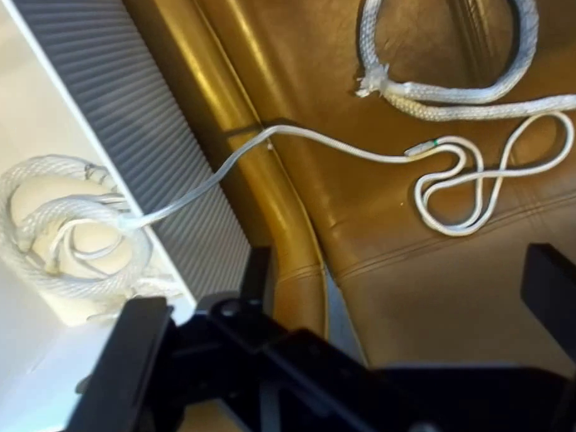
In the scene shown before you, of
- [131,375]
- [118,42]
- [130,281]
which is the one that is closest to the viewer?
[131,375]

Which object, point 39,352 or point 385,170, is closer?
point 385,170

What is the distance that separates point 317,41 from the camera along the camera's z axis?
421mm

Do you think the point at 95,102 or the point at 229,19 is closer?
the point at 95,102

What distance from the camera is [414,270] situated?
459 millimetres

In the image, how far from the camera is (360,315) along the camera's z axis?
0.443 m

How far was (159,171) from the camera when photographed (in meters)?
0.359

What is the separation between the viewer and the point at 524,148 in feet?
1.450

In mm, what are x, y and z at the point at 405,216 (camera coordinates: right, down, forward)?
(123, 0, 475)

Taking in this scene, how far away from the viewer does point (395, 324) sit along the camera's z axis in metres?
0.410

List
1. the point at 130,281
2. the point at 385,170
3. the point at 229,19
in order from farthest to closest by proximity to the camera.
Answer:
the point at 130,281
the point at 385,170
the point at 229,19

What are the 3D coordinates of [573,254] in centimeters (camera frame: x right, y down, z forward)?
(27.4, 3.8, 42.7)

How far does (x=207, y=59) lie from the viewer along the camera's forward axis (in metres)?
0.428

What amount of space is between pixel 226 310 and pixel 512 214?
42.1 cm

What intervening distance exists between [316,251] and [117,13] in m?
0.283

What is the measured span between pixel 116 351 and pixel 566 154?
462mm

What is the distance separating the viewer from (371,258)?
0.481m

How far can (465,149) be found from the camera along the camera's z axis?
1.466 feet

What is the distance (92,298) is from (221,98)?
27.8 cm

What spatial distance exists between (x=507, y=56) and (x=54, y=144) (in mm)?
446

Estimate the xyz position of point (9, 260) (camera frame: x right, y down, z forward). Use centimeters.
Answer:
(-30.8, 4.9, 53.2)

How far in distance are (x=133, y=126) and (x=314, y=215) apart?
21.2cm

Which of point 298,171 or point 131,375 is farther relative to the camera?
point 298,171
